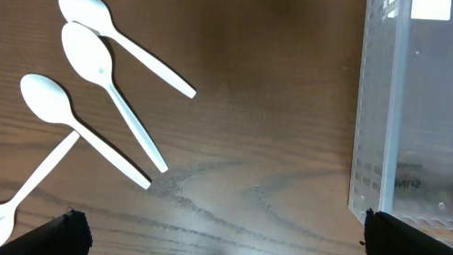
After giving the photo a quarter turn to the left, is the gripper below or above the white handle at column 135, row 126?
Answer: above
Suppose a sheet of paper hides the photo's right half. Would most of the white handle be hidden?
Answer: no
